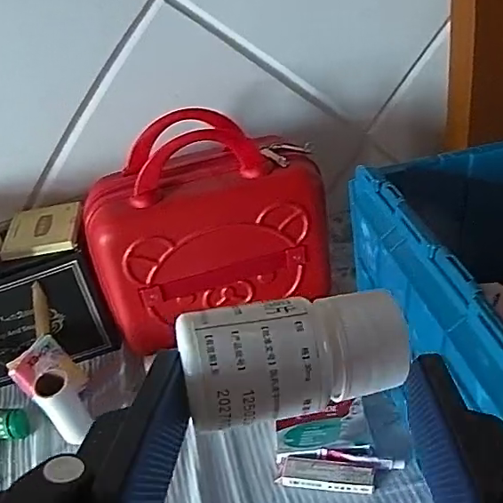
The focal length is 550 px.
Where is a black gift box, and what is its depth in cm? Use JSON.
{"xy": [3, 327], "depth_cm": 64.0}
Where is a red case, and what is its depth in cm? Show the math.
Position in the image: (207, 247)
Opposite edges: (89, 257), (322, 178)
Apparent size = sqrt((322 - 89)^2 + (257 - 178)^2) = 246 px
True size ≈ 29.4 cm
Depth = focal length * true size / apparent size = 550 * 29.4 / 246 = 65.7 cm
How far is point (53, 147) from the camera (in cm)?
69.6
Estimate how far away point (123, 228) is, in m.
0.599
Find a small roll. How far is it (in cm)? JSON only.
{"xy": [56, 403], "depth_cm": 56.2}
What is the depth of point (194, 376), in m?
0.107
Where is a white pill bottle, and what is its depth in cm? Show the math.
Position in the image: (291, 358)
Opposite edges: (185, 376), (406, 334)
Apparent size = sqrt((406 - 185)^2 + (376 - 334)^2) = 225 px
True size ≈ 4.9 cm
Depth = focal length * true size / apparent size = 550 * 4.9 / 225 = 12.0 cm
